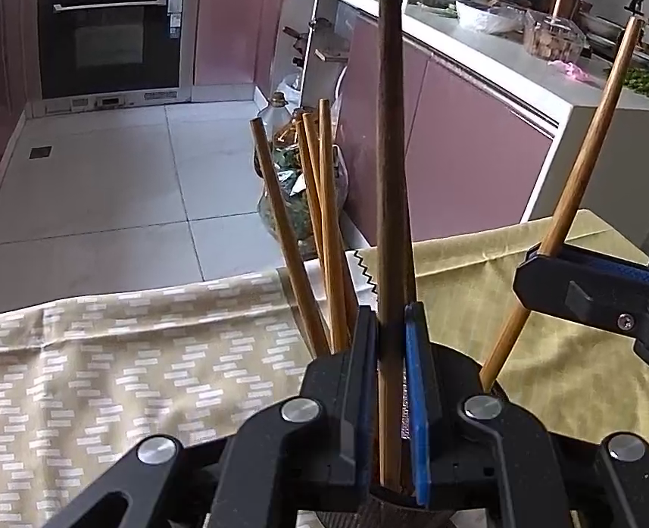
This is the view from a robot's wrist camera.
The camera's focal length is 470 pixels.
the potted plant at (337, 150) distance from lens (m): not in this picture
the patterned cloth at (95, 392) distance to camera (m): 0.28
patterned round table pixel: can't see any patterned round table
